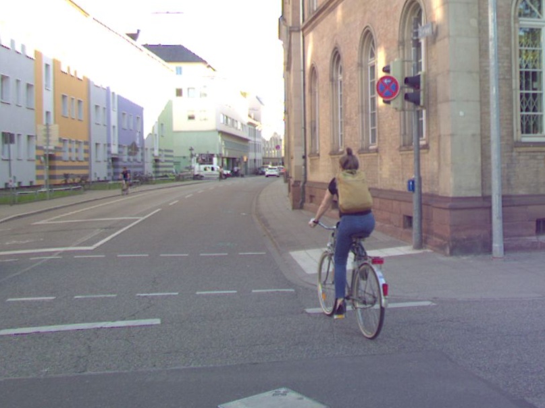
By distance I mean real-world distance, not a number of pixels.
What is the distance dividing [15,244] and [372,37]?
9054 millimetres

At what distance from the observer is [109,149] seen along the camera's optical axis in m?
55.8

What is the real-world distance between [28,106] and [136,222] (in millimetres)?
22536

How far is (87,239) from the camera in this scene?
51.5 feet

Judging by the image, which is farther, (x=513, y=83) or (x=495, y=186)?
(x=513, y=83)

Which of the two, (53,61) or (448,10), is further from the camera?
(53,61)

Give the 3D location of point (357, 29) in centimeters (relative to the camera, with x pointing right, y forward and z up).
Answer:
(207, 1595, 411)

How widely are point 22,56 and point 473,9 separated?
1281 inches

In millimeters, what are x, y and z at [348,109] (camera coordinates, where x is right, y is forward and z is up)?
(1961, 16978, 2334)

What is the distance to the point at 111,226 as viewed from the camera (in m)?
19.1

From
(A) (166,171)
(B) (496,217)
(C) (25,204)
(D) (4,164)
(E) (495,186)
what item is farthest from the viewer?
(A) (166,171)

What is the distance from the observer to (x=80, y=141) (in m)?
48.7

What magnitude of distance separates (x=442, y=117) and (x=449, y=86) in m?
0.55

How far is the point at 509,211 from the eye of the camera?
34.8 ft

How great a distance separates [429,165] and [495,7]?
9.86 feet

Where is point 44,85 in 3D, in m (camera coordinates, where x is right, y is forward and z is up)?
(-13.08, 41.59, 6.82)

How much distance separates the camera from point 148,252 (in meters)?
13.0

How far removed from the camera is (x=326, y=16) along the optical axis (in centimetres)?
1902

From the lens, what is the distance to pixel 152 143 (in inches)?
2761

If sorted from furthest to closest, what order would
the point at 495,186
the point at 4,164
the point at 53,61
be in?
the point at 53,61, the point at 4,164, the point at 495,186

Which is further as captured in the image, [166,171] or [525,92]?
[166,171]

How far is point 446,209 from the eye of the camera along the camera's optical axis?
10586 millimetres

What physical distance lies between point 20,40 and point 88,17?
13.0m
